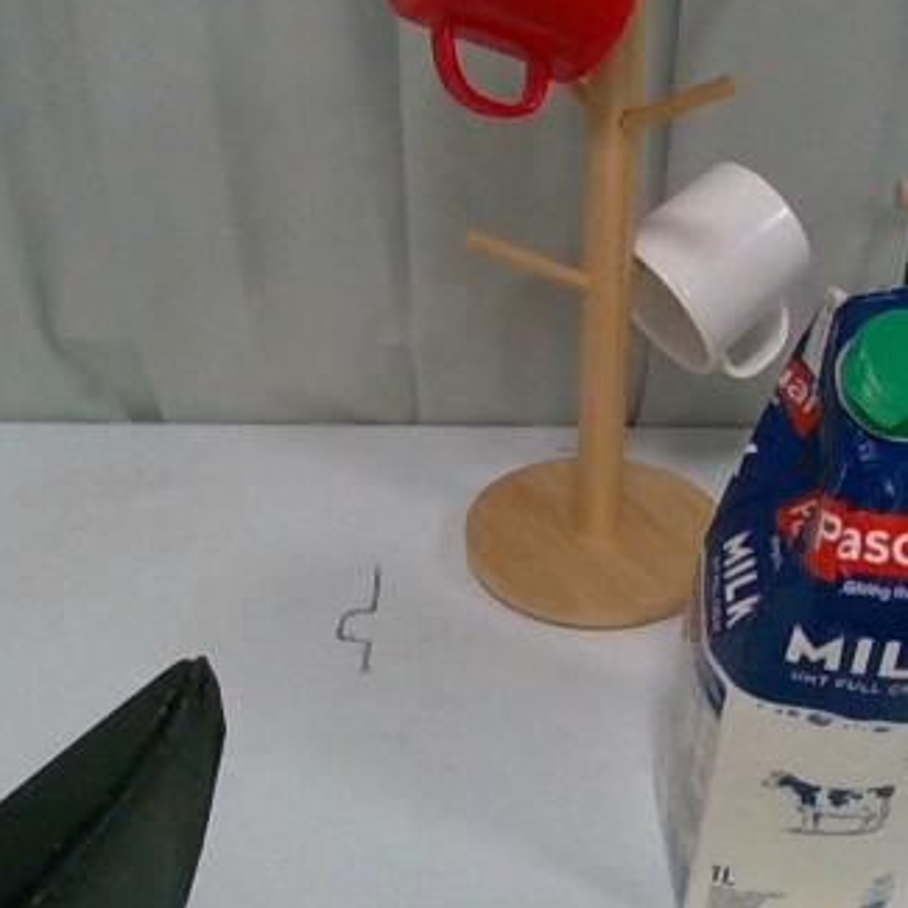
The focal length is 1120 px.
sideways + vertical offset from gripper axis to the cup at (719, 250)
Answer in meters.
right: 0.060 meters, down: 0.096 meters

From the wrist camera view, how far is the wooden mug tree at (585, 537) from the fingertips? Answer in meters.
about 0.425 meters

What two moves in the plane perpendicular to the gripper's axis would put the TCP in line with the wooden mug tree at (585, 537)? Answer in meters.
right: 0.005 meters, down: 0.235 meters

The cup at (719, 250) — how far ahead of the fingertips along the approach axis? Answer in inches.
about 14.3 inches

